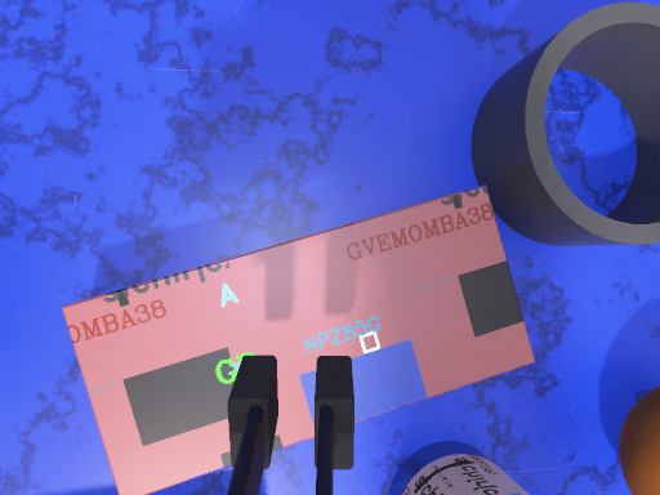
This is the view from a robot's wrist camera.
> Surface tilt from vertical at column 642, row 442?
1 degree
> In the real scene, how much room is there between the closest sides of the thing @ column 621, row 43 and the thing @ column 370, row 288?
1.1cm
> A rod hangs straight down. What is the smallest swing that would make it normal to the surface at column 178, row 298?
0 degrees
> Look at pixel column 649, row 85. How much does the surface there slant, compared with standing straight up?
0 degrees
